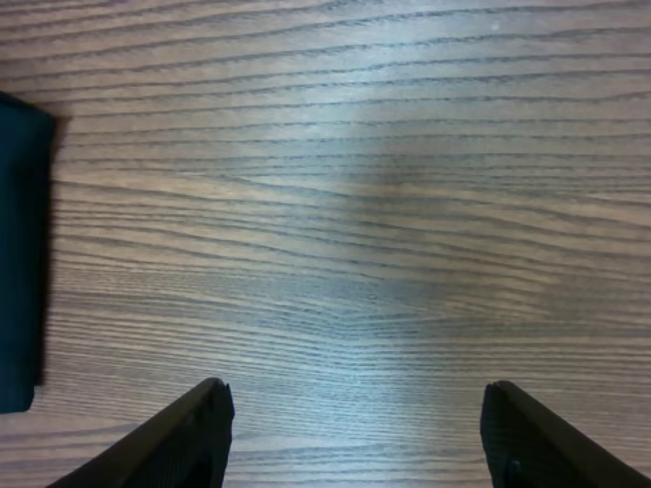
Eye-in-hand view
Looking at this photo, is pixel 186,462 or pixel 221,220 farther from where the picture was taken?
pixel 221,220
Looking at this photo, is pixel 75,433 or pixel 436,98 farther from where the picture was taken?
pixel 75,433
Looking at this photo, is pixel 300,23 or pixel 623,424 farther from where the picture was taken?
pixel 623,424
Is pixel 182,119 out past 10 centimetres from the camera?
yep
distance from pixel 436,98 to pixel 182,119? (Unit: centimeters)
13.0
